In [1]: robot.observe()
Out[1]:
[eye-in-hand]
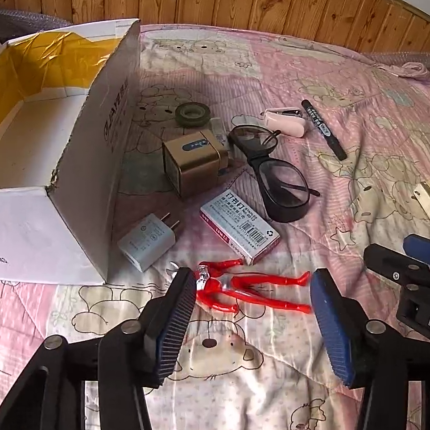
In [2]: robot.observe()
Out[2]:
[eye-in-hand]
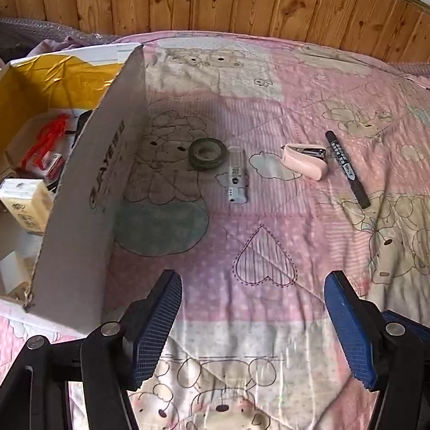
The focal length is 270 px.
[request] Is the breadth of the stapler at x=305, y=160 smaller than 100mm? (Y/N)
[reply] Y
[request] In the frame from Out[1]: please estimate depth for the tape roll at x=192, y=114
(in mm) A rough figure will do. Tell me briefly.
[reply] The tape roll at x=192, y=114 appears at a camera distance of 354mm.
